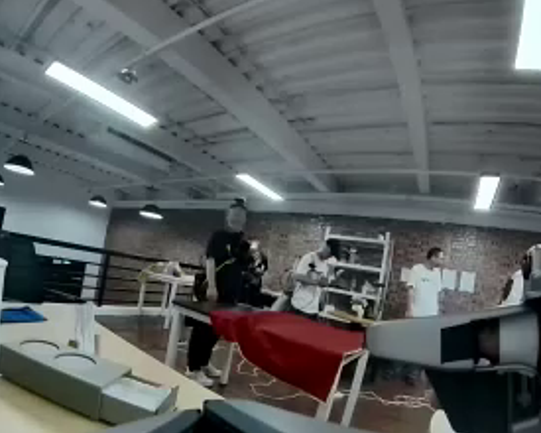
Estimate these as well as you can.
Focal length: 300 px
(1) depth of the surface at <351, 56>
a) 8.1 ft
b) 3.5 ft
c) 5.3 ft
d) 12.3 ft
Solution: a
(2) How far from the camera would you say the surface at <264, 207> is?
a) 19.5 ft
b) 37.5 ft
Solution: a
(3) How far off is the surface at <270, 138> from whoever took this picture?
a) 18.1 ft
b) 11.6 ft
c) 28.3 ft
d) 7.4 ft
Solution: b
